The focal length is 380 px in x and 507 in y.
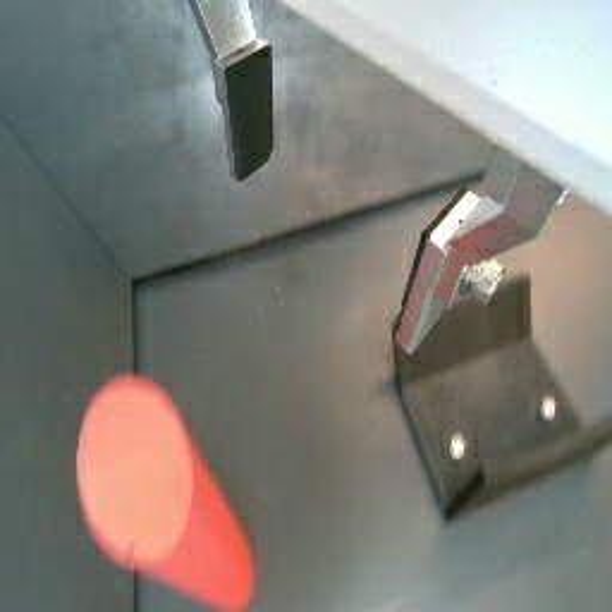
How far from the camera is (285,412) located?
29.5cm

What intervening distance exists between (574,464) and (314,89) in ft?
1.036

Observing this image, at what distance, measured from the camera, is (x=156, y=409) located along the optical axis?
136mm

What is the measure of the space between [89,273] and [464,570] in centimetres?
33.1

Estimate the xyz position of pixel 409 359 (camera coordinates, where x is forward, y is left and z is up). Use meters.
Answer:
(0.289, -0.086, -0.030)

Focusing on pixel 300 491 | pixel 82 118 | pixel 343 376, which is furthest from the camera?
pixel 82 118

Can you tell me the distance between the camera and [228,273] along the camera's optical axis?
35.9 cm

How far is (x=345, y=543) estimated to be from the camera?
0.826 feet

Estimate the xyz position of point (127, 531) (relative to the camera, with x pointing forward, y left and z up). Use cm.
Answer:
(11.8, 5.4, -5.3)

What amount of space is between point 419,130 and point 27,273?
0.357 m

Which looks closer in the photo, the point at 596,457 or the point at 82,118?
the point at 596,457

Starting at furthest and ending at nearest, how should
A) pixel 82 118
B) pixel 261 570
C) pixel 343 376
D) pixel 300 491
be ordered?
pixel 82 118 > pixel 343 376 > pixel 300 491 > pixel 261 570

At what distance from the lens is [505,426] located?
0.903 ft

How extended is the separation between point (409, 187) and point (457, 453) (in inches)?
8.18

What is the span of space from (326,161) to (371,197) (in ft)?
0.176

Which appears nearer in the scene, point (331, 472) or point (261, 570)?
point (261, 570)

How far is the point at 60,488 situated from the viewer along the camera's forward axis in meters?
0.230

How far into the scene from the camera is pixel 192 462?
130 mm

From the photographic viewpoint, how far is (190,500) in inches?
4.79

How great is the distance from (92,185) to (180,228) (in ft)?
0.269

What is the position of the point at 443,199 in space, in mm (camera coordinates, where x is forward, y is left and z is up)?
(389, -151, 85)

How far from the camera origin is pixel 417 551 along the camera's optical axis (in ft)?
0.814

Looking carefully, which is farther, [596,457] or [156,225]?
[156,225]
